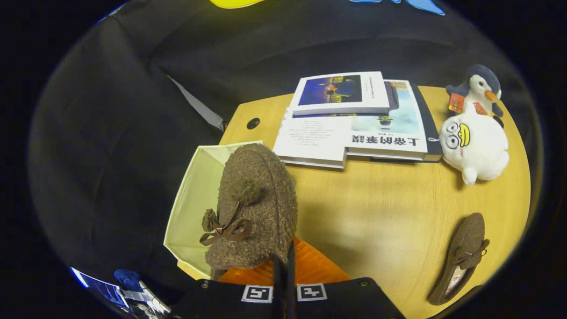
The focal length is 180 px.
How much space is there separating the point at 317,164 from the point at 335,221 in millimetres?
144

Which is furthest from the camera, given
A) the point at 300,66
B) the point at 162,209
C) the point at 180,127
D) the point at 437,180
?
the point at 180,127

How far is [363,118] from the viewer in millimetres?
343

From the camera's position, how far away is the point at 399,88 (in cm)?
34.4

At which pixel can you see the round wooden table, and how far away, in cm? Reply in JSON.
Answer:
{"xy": [393, 215], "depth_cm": 28.1}

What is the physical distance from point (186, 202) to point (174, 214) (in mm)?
44

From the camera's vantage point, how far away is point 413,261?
0.21m

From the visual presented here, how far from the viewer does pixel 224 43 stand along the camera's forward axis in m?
0.51

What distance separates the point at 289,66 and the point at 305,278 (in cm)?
66.8

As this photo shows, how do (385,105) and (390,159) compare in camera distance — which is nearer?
(385,105)

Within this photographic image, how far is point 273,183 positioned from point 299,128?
303 millimetres

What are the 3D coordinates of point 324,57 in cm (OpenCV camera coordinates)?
(13.2, -39.2, 48.2)

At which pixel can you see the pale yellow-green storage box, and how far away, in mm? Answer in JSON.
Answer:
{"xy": [194, 204], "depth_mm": 362}

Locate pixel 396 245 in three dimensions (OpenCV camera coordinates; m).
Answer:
(0.214, 0.183, 0.245)

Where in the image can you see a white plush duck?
(473, 145)

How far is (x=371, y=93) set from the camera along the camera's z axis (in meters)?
0.34

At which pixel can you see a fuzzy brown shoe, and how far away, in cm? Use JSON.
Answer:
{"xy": [252, 204], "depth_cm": 12.2}

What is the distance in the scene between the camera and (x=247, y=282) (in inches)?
2.88

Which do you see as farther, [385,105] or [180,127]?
[180,127]

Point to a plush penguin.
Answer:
(479, 89)

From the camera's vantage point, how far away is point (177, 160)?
0.84 meters

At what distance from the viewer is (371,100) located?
1.073 feet
